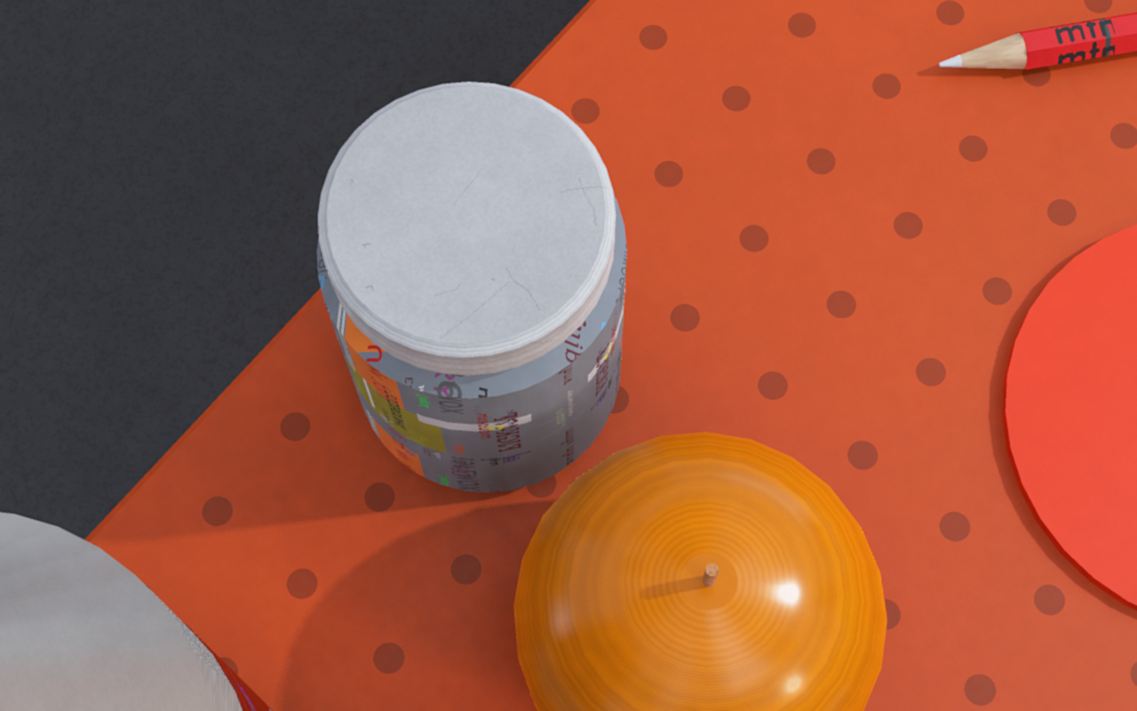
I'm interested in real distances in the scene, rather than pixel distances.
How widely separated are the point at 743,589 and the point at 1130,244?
0.16m

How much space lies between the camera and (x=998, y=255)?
48.4cm

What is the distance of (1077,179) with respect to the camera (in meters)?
0.49

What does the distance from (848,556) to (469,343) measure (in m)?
0.09

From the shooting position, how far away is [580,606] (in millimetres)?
389

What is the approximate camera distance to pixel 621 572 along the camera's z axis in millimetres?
387

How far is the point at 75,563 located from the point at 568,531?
15.3cm

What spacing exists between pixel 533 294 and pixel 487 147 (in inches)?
1.28

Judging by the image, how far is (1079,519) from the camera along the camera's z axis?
0.46m

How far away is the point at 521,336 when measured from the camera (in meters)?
0.37

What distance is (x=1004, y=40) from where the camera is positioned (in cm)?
49.3

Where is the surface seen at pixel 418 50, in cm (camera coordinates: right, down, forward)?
(-11.1, -22.7, 145.1)

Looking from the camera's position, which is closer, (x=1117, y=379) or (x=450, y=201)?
(x=450, y=201)

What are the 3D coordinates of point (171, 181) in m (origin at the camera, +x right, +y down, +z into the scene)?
(-0.288, -0.126, 1.418)

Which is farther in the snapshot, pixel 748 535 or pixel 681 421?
pixel 681 421

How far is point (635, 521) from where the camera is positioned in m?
0.39

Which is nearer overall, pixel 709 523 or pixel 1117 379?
pixel 709 523
